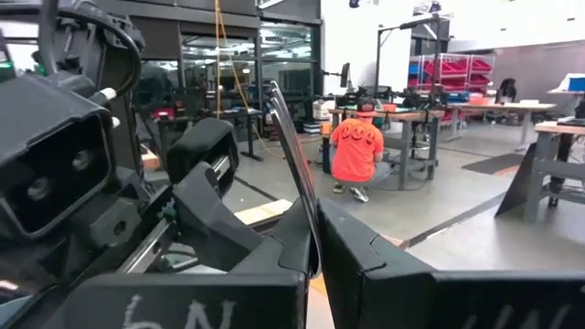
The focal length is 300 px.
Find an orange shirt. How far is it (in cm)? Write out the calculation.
Position in the image: (356, 143)
Opposite edges: (357, 119), (357, 181)
Size in pixels = 181 - 119 = 62 px
Real size ≈ 58.8 cm
Distance = focal length × real size / size in pixels = 300 × 58.8 / 62 = 284.5 cm
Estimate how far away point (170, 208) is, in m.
0.158
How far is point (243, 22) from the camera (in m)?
4.738
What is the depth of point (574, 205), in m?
2.694
